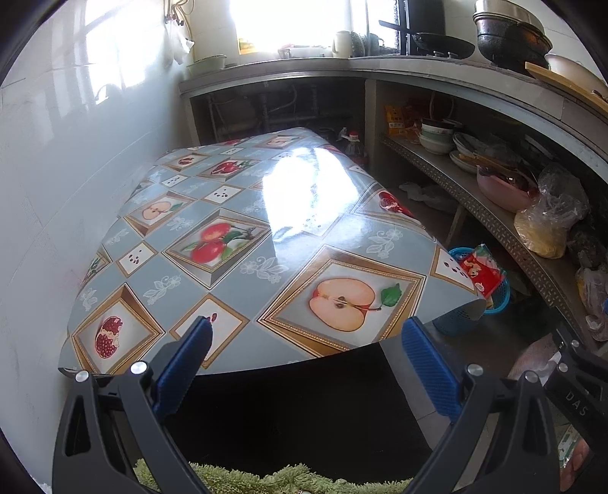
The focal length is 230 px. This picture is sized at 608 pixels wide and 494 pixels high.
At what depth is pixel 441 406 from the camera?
6.0 centimetres

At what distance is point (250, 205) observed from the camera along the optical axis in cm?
38.4

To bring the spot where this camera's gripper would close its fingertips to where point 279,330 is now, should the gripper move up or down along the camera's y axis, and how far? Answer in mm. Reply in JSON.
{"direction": "down", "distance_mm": 36}

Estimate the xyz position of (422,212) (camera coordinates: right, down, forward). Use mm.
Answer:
(627, -228, 1107)

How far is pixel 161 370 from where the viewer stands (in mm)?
66

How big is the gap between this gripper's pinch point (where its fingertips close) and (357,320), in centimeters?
10.4

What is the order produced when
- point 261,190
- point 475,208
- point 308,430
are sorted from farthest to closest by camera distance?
point 475,208
point 261,190
point 308,430

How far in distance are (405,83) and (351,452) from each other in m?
1.04

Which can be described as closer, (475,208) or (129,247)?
(129,247)

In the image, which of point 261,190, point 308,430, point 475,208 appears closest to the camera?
point 308,430

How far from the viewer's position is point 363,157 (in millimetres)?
1182

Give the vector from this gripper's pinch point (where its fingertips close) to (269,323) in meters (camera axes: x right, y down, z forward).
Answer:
(-0.033, 0.032, 0.090)

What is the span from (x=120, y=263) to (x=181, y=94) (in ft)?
3.71

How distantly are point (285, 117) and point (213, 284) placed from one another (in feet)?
4.91

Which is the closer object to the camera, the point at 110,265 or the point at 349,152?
the point at 110,265

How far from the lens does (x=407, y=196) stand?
121.9 cm

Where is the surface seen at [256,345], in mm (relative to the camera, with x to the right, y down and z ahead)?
(-45, 84, 205)

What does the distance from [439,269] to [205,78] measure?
133.3cm

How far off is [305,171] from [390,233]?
9.78 inches

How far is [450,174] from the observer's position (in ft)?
2.23

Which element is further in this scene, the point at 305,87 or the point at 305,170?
the point at 305,87

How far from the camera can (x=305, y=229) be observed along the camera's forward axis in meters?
0.32

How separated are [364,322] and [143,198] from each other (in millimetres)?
537

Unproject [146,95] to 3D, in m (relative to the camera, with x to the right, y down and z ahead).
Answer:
(-0.579, -0.587, 0.556)

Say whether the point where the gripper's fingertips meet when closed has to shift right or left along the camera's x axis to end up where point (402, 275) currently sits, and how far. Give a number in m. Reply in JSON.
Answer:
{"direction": "right", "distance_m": 0.111}

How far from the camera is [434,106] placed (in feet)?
3.04

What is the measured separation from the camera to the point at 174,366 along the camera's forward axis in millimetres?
71
